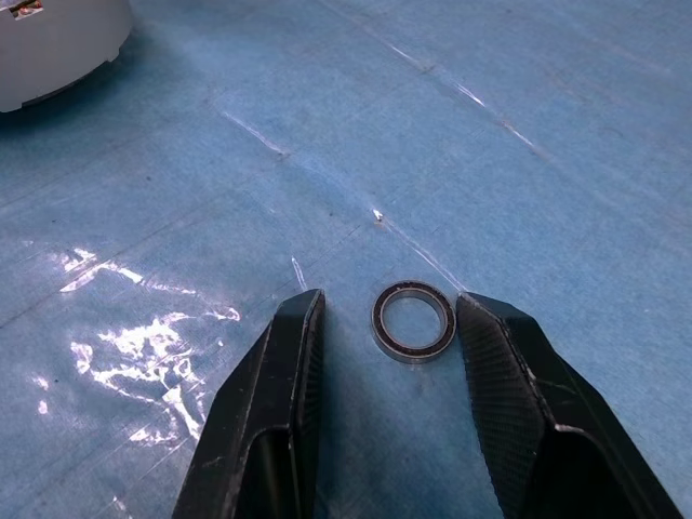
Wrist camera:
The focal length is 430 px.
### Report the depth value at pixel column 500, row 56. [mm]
170

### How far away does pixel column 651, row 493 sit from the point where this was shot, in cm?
5.3

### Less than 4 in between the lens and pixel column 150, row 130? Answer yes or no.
No

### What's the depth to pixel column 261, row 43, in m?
0.167

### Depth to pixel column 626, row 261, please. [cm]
11.9

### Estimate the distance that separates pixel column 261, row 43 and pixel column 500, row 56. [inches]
3.8

